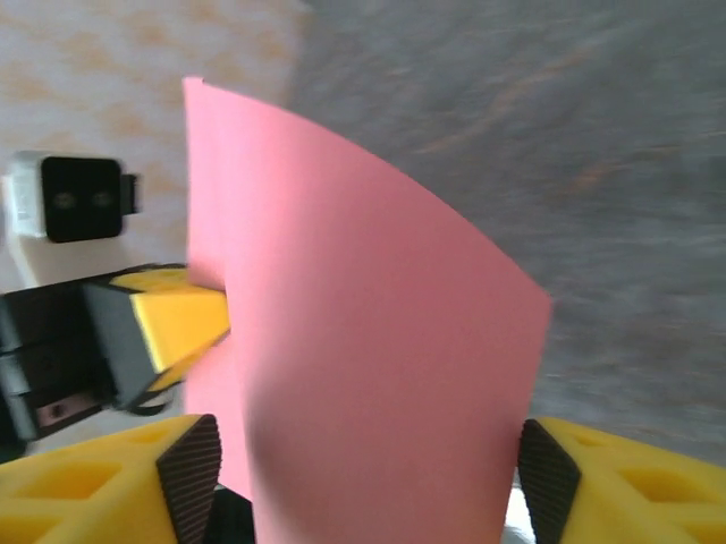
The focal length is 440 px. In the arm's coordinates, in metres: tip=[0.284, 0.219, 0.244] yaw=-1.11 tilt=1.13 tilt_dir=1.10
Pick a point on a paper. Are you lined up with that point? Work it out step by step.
Paper: at (387, 340)
Spot straight below the gripper: (405, 434)
Error right in the picture ≈ 0.002 m
Error up in the picture ≈ 0.020 m
Picture right, in the arm's axes = (cos(yaw), sin(yaw)) = (cos(-1.11), sin(-1.11)) = (0.445, -0.896)
Picture up, in the arm's axes = (-sin(yaw), cos(yaw)) = (0.896, 0.445)
Move = error right × picture right + error up × picture up = 0.002 × (0.445, -0.896) + 0.020 × (0.896, 0.445) = (0.019, 0.007) m
New position = tip + move = (0.284, 0.219) + (0.019, 0.007) = (0.303, 0.226) m
Distance to move = √(0.019² + 0.007²) = 0.02025 m
Lined up (within 0.02 m)? 0.02025 ≥ 0.02, so no
